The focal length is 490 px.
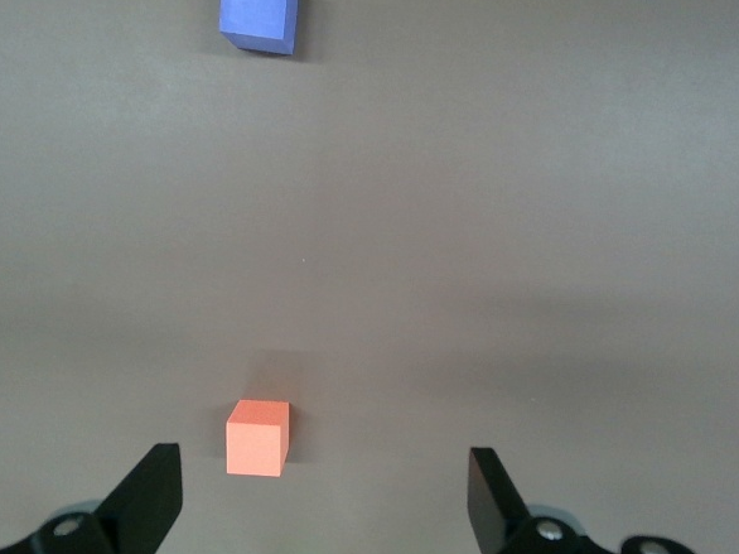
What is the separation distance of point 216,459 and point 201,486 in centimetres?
4.4

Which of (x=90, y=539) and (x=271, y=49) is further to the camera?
(x=271, y=49)

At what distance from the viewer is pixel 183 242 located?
542 mm

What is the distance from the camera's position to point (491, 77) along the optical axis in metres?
0.509

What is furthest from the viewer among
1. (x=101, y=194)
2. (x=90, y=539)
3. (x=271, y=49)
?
(x=101, y=194)

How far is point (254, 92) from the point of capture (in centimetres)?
51.0

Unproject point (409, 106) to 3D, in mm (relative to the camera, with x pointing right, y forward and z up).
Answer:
(42, 514, 179)

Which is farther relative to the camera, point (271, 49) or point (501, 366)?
point (501, 366)

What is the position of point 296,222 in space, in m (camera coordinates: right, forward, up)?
(-0.080, 0.539, 0.060)

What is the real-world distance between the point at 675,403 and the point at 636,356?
8.1 cm

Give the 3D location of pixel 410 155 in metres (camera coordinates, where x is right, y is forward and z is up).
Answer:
(0.044, 0.525, 0.130)

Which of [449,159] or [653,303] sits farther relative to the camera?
[653,303]

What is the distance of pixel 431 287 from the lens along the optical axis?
556 mm

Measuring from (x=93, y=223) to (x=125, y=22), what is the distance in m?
0.215

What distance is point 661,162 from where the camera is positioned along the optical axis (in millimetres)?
529

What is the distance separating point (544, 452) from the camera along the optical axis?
0.601m

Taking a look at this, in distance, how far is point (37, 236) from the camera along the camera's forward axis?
539 mm

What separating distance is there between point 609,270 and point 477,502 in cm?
48.1

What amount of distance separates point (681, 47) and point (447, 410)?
46.7 centimetres

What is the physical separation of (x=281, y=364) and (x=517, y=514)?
483mm

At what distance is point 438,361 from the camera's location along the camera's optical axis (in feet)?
1.885

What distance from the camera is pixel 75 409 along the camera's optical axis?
0.584 metres

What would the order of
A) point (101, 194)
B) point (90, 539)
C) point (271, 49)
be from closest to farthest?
point (90, 539) < point (271, 49) < point (101, 194)
